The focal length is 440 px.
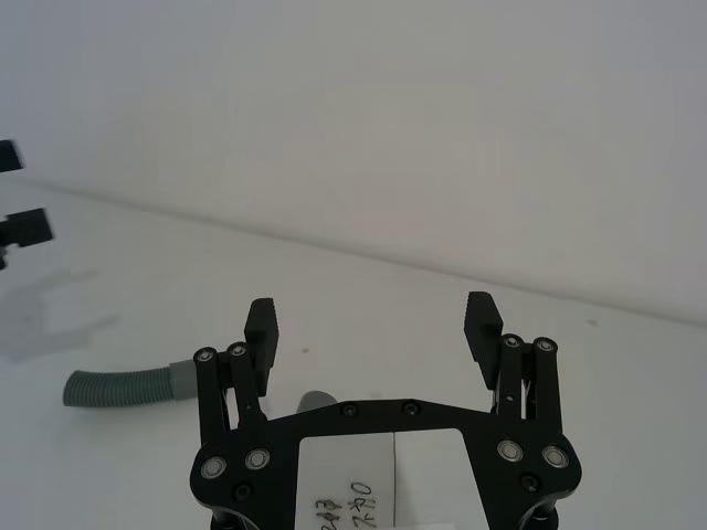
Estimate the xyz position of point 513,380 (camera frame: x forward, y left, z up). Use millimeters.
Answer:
(138, -50, -37)

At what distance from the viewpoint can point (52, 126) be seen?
1.604 ft

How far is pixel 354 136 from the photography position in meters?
0.399

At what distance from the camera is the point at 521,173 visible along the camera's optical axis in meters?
0.375

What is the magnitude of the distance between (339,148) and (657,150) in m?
0.262

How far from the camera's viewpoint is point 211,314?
0.372 meters

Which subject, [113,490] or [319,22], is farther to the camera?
[319,22]

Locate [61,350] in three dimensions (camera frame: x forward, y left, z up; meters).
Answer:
(0.329, 0.226, -0.066)

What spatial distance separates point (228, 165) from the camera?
451 millimetres

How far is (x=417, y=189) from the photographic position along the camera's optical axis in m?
0.410

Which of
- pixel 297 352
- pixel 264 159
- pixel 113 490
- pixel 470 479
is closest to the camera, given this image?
pixel 470 479

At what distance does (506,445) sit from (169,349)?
29.4cm

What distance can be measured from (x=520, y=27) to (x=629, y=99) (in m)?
0.100

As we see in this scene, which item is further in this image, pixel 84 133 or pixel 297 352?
pixel 84 133

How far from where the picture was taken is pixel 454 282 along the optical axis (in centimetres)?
43.2

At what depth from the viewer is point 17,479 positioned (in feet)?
0.816

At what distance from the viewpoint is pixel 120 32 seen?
1.339 feet

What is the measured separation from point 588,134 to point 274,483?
354mm

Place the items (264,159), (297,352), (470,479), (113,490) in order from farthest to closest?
1. (264,159)
2. (297,352)
3. (113,490)
4. (470,479)

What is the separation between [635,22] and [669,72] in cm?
4.5

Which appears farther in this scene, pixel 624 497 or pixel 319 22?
pixel 319 22

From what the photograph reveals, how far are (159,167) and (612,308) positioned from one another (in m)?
0.490

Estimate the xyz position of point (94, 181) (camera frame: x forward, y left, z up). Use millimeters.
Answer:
(516, 313, 100)
